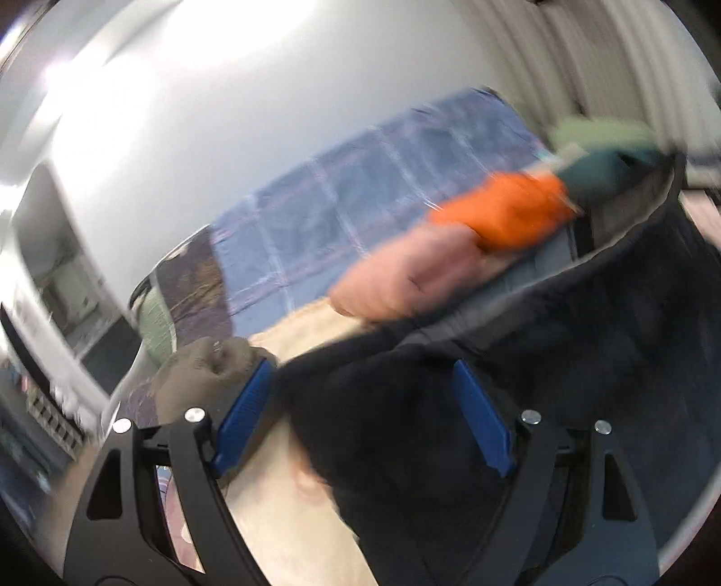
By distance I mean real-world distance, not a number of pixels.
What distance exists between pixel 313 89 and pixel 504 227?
3.557 ft

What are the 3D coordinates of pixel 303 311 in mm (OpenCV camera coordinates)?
(-156, 66, 769)

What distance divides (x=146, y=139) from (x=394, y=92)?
1.244 m

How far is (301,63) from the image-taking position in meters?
0.955

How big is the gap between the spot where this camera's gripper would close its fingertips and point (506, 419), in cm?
7.7

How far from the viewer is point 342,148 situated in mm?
1032

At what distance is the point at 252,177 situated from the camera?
42.12 inches

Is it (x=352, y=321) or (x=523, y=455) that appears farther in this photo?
(x=352, y=321)

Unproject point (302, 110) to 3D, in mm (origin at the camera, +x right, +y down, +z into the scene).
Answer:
(-249, -782, 1025)

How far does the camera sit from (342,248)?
98.0cm

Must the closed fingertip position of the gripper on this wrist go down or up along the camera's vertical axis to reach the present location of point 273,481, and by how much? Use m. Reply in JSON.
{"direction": "down", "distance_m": 0.205}

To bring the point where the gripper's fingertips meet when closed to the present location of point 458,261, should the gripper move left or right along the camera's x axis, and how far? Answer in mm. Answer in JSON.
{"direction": "right", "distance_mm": 165}

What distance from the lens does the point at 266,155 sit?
41.56 inches

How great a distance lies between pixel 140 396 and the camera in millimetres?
617

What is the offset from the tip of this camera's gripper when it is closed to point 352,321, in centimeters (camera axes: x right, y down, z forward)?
(-1.6, 4.0, 49.7)

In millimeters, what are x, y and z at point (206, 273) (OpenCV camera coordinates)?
(-621, -60, 1008)

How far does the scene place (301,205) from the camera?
3.343 feet

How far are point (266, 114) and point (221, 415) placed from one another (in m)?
1.289

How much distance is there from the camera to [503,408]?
0.239ft

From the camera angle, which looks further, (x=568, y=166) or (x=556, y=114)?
(x=556, y=114)

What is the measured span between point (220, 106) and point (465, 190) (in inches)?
45.01

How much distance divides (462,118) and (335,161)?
597 mm

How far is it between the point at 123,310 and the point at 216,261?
699 millimetres

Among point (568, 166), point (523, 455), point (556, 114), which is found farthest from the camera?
point (556, 114)

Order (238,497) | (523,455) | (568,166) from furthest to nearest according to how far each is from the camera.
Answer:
(568,166)
(238,497)
(523,455)

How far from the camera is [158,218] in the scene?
1043 mm
